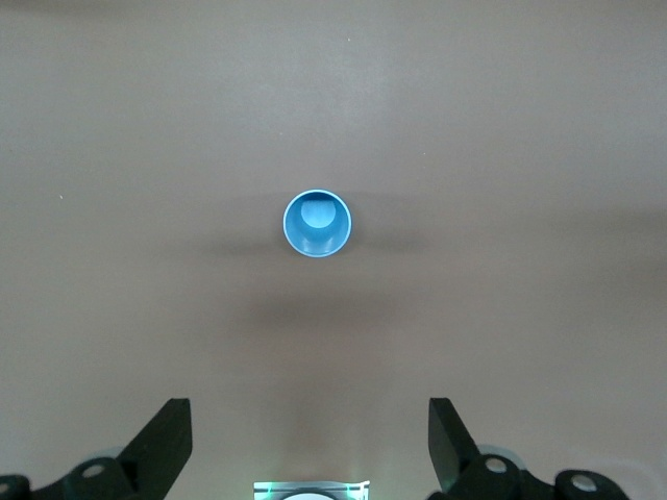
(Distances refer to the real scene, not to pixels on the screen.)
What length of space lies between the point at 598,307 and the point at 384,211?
37.5 cm

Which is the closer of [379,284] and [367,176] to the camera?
[367,176]

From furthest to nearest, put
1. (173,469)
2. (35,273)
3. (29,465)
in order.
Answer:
(29,465) > (35,273) > (173,469)

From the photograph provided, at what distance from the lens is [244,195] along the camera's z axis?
55.8cm

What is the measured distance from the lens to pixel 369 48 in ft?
1.675

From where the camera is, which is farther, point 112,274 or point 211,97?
point 112,274

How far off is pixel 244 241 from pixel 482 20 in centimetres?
42.5

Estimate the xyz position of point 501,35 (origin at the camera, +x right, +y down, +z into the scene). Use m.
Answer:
(0.211, -0.279, 0.511)

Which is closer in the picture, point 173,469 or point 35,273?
point 173,469

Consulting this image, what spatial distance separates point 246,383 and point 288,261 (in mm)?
215

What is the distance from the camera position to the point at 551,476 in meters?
0.715

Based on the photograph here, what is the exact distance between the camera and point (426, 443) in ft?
2.246

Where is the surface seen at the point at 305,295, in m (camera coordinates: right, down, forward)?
(-0.046, 0.061, 0.603)

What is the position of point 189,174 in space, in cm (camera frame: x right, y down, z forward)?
(-20.0, -10.9, 54.7)

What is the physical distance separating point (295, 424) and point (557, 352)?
441 mm

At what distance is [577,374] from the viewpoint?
0.657m

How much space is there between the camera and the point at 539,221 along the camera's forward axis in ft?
1.910

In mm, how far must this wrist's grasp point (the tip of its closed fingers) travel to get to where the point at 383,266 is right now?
439

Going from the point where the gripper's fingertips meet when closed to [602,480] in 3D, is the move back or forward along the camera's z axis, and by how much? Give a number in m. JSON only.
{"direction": "back", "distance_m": 0.069}

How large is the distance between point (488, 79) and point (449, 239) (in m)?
0.218

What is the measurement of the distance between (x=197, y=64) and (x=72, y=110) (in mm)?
176

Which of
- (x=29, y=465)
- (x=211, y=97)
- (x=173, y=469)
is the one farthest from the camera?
(x=29, y=465)

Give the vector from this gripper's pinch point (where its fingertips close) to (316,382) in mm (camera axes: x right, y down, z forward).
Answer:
(-22, 143, 481)

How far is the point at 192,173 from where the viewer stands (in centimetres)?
54.7

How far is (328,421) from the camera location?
0.666 meters

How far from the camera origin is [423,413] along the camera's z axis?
2.189 ft

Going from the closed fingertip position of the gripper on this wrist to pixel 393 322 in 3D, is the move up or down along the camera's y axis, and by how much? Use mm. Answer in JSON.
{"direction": "down", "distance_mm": 42}
